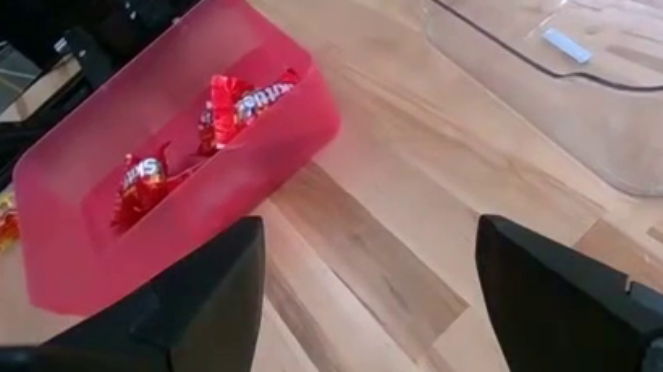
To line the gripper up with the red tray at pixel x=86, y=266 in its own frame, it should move 17 cm to the left and 14 cm down.
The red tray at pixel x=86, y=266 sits 35 cm from the camera.
